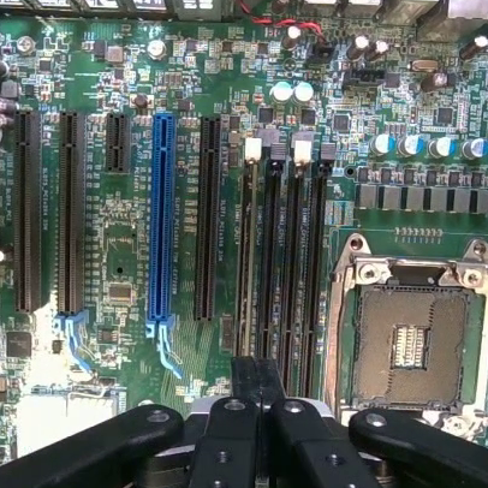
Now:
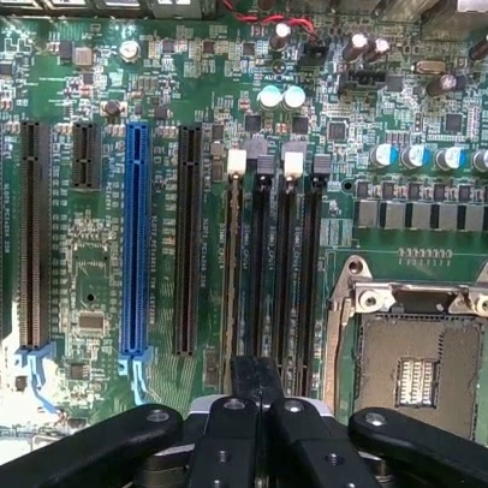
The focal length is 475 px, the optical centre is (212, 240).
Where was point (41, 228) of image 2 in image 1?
[76, 208]
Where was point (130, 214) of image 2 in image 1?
[157, 195]
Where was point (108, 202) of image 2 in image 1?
[136, 185]
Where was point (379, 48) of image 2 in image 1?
[379, 49]
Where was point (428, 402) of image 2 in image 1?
[419, 364]
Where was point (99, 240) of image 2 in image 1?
[127, 219]
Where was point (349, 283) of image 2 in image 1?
[350, 258]
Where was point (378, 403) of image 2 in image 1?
[375, 365]
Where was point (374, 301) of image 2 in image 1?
[372, 273]
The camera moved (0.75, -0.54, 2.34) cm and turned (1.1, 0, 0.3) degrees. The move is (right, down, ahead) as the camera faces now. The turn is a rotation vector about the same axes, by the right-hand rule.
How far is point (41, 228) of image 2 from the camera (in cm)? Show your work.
Same point in image 1: (76, 208)
Lens distortion: small
Corrected for the turn = (76, 208) rotated by (-1.1, 0, -0.3) degrees = (76, 218)
Parallax in x = 76 - 41 = 35 px
Pixels from centre = 76 - 212 = -136 px
Depth = (focal length × move right - pixels from centre × move ahead) / parallax = (475 × 0.75 - (-136) × 2.34) / 35 = (356.25 - (-318.24)) / 35 = 674.49 / 35 = 19.3 cm
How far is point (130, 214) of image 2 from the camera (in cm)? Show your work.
Same point in image 1: (157, 195)
Lens distortion: small
Corrected for the turn = (157, 195) rotated by (-1.1, 0, -0.3) degrees = (157, 204)
Parallax in x = 157 - 130 = 27 px
Pixels from centre = 157 - 212 = -55 px
Depth = (focal length × move right - pixels from centre × move ahead) / parallax = (475 × 0.75 - (-55) × 2.34) / 27 = (356.25 - (-128.7)) / 27 = 484.95 / 27 = 18.0 cm
